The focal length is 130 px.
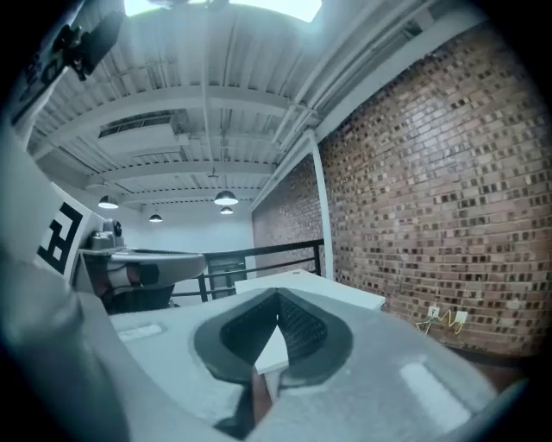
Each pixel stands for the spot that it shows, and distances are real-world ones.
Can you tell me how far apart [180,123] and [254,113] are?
1.182 m

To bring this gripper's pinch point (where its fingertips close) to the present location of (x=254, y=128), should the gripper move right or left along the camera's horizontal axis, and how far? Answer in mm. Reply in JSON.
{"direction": "left", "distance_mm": 410}

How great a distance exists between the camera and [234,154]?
2.714 m

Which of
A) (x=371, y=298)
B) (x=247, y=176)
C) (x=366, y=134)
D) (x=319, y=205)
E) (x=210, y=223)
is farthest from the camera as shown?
(x=210, y=223)

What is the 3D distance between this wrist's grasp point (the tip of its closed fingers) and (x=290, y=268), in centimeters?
287.5

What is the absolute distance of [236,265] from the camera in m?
5.857

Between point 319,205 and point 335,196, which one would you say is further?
point 319,205

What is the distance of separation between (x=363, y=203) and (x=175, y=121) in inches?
105.25

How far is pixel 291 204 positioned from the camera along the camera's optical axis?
2.616 metres

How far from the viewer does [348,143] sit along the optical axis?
4.113ft

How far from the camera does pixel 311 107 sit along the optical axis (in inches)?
49.86

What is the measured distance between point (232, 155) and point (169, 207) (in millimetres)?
4264

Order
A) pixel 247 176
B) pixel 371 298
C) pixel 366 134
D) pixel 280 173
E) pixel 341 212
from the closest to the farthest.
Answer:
pixel 371 298 < pixel 366 134 < pixel 341 212 < pixel 280 173 < pixel 247 176

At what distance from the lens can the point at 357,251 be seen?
4.191 ft

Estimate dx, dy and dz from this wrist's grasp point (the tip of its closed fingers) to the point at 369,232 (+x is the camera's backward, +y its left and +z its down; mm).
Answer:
(-1030, -917, 48)

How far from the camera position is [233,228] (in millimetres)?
5776

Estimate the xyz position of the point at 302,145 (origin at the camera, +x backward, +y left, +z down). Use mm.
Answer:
(-2084, -434, -1355)

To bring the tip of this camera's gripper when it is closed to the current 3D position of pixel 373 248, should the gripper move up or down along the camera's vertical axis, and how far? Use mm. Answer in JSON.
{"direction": "down", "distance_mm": 197}

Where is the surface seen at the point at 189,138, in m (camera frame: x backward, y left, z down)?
(-1.566, 1.346, -1.280)

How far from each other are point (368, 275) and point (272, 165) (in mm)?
3167

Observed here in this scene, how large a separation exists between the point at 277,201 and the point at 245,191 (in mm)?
2014

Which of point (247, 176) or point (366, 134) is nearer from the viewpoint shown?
point (366, 134)

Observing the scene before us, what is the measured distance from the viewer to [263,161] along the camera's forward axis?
122.63 inches

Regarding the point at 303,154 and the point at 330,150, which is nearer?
the point at 330,150

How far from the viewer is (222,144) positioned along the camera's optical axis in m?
2.142

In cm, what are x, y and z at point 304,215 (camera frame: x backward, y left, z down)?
(-222.0, -47.1, -12.2)

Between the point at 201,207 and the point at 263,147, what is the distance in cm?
425.5
